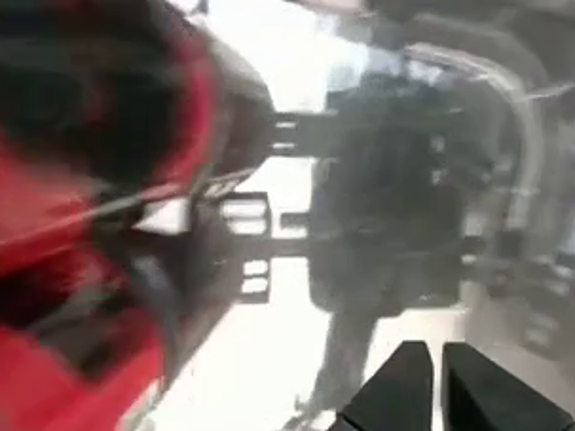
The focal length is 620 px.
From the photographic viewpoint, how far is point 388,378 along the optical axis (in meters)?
0.085

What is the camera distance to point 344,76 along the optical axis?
0.160 m

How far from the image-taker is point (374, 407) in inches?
2.98

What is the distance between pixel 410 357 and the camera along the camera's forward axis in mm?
94

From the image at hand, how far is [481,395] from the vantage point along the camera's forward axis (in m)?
0.077

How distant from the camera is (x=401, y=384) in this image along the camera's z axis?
0.082 m

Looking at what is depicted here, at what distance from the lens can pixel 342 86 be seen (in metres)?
0.160
